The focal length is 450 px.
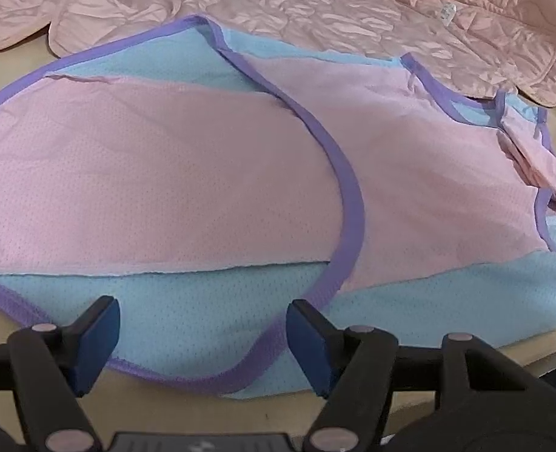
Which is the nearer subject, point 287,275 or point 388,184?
point 287,275

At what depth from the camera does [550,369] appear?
8.59 inches

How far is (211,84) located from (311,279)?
6.91 inches

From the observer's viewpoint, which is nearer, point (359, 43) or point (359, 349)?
point (359, 349)

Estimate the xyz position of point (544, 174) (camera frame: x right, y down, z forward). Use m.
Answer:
(0.221, -0.038, 0.325)

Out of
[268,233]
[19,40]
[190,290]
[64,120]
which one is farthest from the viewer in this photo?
[19,40]

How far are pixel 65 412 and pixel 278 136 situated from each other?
0.776 ft

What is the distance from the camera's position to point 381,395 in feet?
0.249

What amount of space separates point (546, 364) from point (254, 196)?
0.190 meters

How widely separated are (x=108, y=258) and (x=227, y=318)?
0.057m

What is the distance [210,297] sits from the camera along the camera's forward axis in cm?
18.4

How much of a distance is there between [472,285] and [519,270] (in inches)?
1.74

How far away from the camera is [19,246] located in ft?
0.568

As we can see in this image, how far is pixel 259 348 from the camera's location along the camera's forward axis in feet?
0.567

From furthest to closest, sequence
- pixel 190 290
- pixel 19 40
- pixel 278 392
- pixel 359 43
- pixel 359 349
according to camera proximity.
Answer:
pixel 359 43
pixel 19 40
pixel 190 290
pixel 278 392
pixel 359 349

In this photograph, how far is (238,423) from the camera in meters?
0.151

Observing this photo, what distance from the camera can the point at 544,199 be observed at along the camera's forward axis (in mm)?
306

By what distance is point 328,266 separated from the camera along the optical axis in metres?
0.211

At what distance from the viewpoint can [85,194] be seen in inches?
8.08

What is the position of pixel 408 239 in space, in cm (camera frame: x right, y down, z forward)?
(7.1, 0.8, 24.0)

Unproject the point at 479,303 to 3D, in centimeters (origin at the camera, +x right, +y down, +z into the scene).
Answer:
(10.6, 4.1, 22.0)

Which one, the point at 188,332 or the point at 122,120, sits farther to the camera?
the point at 122,120

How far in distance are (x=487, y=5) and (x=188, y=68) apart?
61.7 cm
